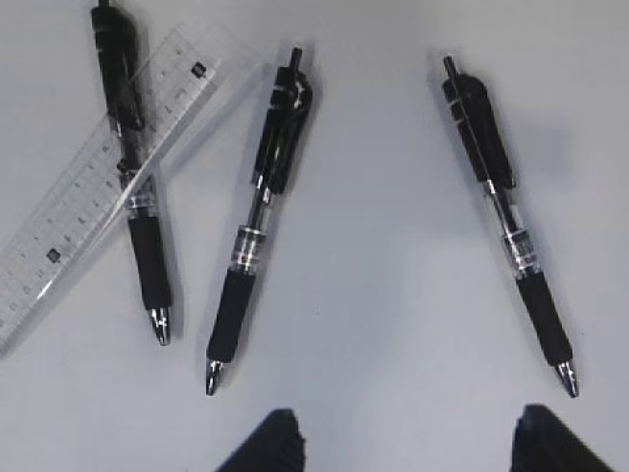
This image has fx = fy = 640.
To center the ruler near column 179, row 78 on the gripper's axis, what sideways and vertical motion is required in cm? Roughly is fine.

Slide 8 centimeters to the left and 4 centimeters up.

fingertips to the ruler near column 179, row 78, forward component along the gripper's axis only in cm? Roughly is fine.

17 centimeters.

